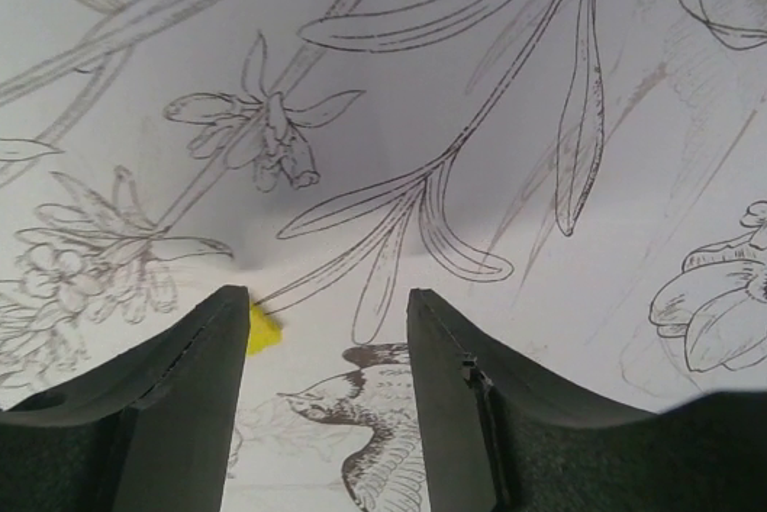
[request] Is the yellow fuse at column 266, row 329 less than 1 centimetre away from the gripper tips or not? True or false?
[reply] false
